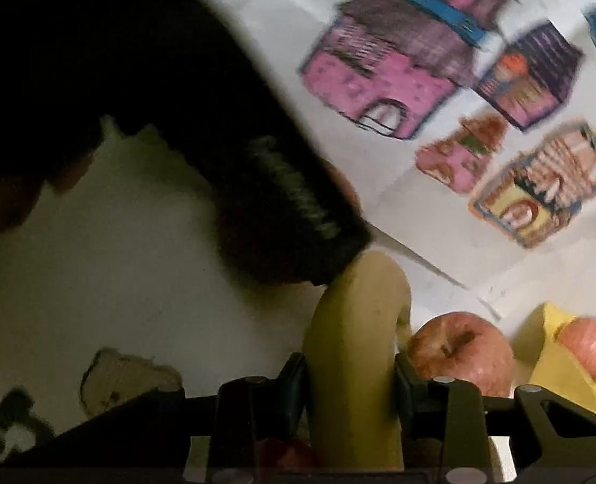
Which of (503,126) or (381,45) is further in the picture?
(503,126)

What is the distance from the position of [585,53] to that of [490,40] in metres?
0.063

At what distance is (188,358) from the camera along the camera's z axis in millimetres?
145

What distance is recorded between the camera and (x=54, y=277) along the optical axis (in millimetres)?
127

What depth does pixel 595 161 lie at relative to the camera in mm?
212

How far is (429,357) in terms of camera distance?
0.190 m

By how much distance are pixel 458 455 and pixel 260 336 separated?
0.126 metres

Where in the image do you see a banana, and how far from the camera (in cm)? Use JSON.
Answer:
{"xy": [352, 370], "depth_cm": 10.7}

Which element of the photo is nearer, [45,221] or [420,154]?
[45,221]

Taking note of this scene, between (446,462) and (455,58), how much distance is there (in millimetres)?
189

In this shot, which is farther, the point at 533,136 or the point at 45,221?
the point at 533,136

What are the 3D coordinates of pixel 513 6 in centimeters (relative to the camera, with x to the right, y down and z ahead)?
(10.4, -12.3, 15.5)

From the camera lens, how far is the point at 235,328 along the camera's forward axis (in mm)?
170

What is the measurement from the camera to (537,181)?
0.739 ft

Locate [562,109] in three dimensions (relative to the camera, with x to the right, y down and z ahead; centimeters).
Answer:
(15.5, -8.4, 19.1)

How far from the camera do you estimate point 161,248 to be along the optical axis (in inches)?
6.69

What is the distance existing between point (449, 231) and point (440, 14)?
0.462ft

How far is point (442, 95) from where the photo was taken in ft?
0.628
